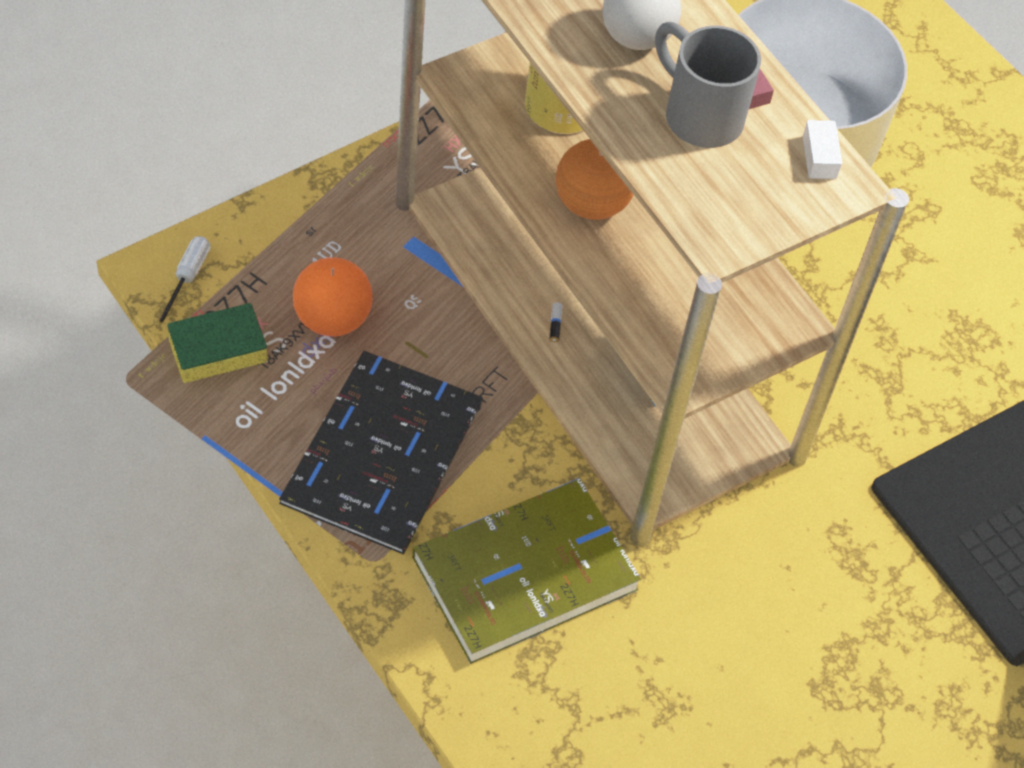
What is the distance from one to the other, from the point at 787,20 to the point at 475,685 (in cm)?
86.2

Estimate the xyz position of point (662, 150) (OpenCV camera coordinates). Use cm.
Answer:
(12.5, -19.3, 159.9)

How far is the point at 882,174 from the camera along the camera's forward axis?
7.056 ft

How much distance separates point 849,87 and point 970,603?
0.66 metres

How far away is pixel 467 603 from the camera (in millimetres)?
1790

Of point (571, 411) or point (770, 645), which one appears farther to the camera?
point (571, 411)

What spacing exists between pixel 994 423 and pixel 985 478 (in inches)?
2.69

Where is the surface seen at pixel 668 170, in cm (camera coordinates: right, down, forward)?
(12.9, -17.6, 158.8)

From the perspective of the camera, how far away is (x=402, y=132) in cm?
196.6

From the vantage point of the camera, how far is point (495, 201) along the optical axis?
2.08m

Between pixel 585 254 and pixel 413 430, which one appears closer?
pixel 585 254

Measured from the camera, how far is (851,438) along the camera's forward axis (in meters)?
1.95

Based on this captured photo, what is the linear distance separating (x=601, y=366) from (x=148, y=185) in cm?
111.4

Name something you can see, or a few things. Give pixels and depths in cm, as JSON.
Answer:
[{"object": "screwdriver", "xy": [189, 267], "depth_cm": 198.2}, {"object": "book", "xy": [381, 452], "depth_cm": 188.8}]

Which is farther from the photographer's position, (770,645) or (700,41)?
(770,645)

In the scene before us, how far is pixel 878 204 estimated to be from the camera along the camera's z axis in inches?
62.42

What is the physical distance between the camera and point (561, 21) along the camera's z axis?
5.485 feet

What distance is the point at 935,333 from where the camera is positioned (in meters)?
2.03
